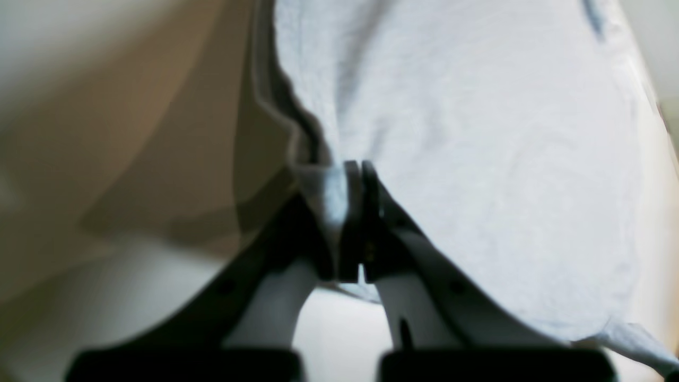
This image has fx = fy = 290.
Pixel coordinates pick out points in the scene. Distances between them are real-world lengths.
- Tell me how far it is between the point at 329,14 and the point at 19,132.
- 0.149 meters.
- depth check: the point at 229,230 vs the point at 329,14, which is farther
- The point at 329,14.
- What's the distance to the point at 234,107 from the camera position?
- 0.139 meters.
